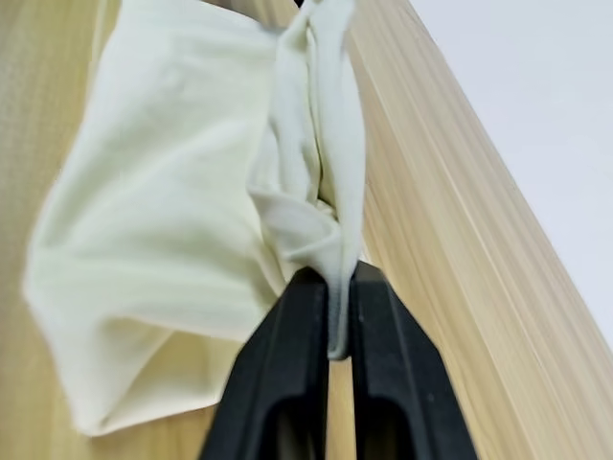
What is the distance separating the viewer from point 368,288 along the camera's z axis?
0.228 feet

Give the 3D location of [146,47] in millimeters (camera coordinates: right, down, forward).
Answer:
(-124, -147, 213)

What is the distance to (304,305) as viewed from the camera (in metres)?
0.07

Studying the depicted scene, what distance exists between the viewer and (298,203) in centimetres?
8.4

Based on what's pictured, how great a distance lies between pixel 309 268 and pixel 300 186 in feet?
0.09

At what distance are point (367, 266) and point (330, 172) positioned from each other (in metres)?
0.03

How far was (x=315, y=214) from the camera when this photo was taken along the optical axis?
82 mm

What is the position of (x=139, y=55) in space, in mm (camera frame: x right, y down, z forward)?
(-126, -138, 209)

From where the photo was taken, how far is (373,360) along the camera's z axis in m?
0.06

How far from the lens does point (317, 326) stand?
6.4 cm

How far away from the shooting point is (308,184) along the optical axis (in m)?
0.09

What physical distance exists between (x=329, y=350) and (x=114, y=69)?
0.24 metres

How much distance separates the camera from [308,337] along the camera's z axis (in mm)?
62

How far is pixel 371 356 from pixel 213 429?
0.03 m

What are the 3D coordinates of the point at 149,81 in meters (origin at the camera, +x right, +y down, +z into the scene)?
(-0.112, -0.113, 0.199)

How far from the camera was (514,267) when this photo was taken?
0.30 meters

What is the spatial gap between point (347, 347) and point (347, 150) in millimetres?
56
